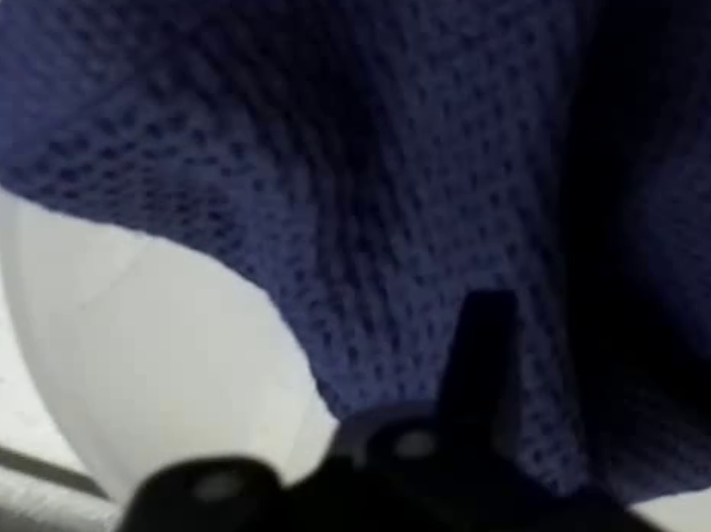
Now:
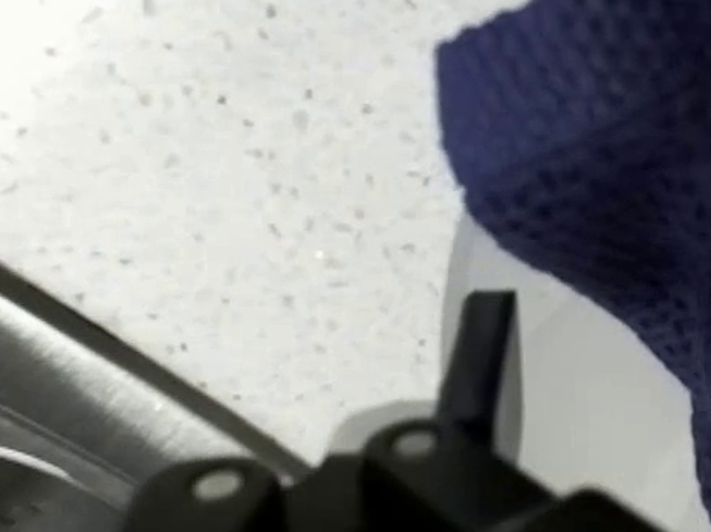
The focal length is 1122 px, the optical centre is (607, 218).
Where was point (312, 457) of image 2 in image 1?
[3, 439]
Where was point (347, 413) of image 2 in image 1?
[11, 387]
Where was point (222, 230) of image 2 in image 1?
out of view
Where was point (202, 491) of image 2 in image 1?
on the gripper
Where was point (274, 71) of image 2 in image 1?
out of view
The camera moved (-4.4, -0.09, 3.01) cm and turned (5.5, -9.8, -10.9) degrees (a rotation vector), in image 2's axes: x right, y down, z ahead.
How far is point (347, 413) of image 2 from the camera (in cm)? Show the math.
Same point in image 1: (11, 387)
Lens distortion: small
Without the rotation = (11, 387) rotated by (-5.5, 9.8, 10.9) degrees = (202, 390)
Shift in x = 202 - 347 = -145 px
Pixels from centre = 202 - 607 = -405 px
Depth = (focal length * move right - pixels from centre * move ahead) / shift = (1122 * (-4.4) - (-405) * 3.01) / (-145) = (-4936.8 - (-1219.05)) / (-145) = -3717.75 / (-145) = 25.6 cm
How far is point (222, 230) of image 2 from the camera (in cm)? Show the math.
Same point in image 1: out of view, so can't triangulate
Depth ~ 23.6 cm
